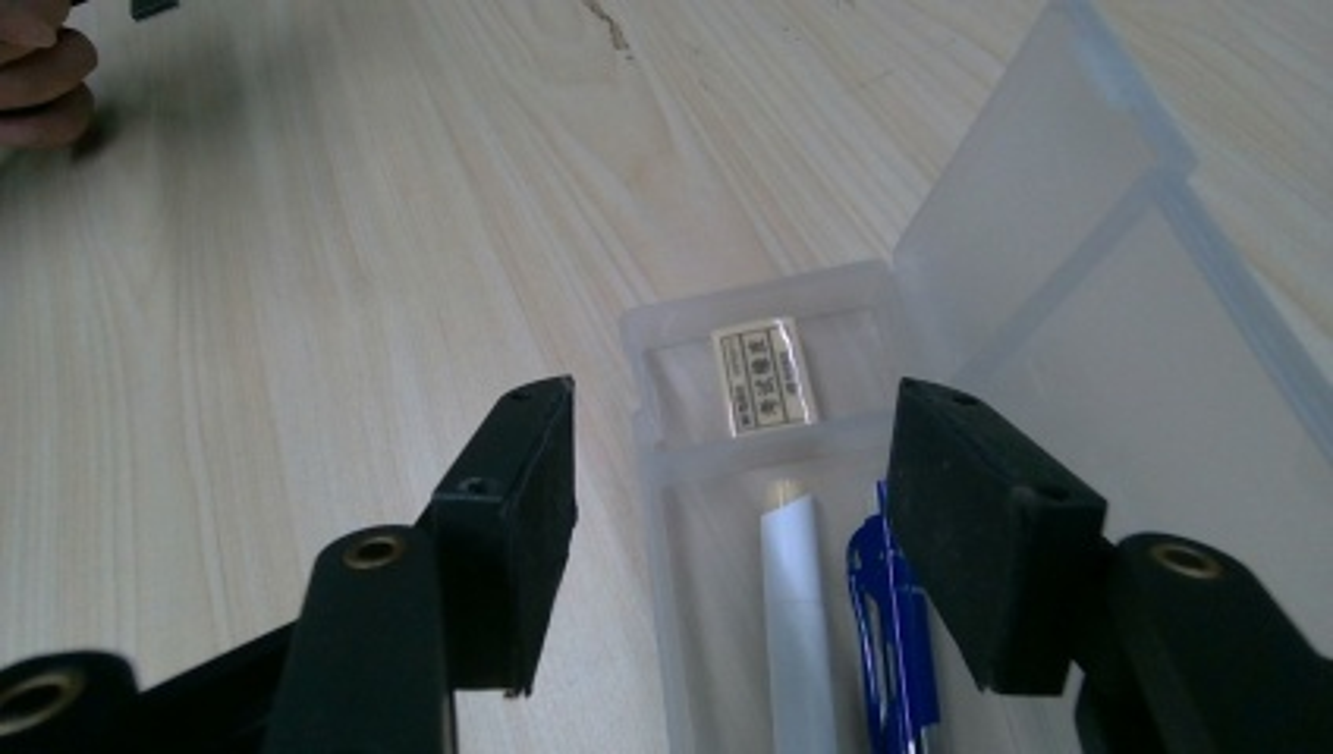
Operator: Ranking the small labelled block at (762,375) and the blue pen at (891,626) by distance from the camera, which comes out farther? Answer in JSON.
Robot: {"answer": "small labelled block"}
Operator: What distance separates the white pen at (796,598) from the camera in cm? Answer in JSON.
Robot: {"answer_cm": 15.0}
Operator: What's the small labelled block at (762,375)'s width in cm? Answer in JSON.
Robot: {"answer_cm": 1.9}
